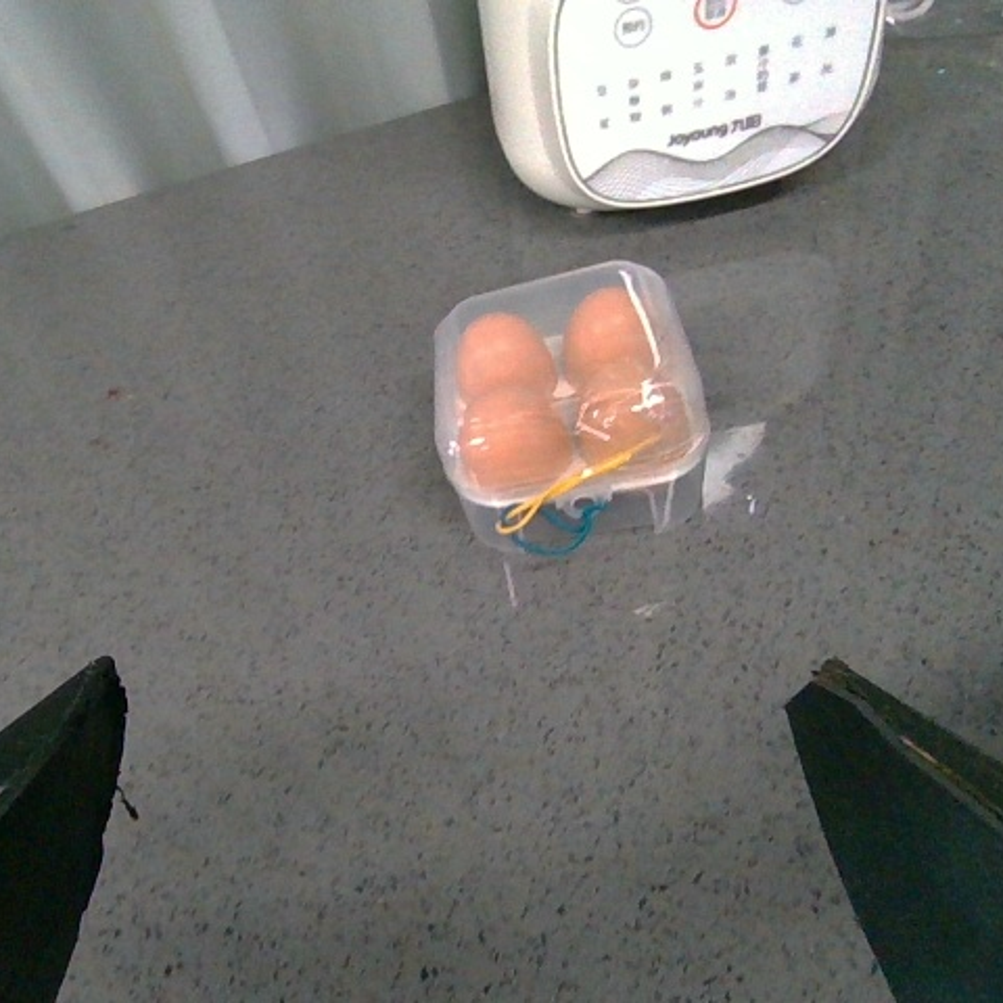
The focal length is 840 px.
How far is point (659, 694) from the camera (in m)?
0.28
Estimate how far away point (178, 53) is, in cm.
64.1
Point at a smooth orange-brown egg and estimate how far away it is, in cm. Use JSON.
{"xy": [502, 350], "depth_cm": 33.5}
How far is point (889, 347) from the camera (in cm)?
36.8
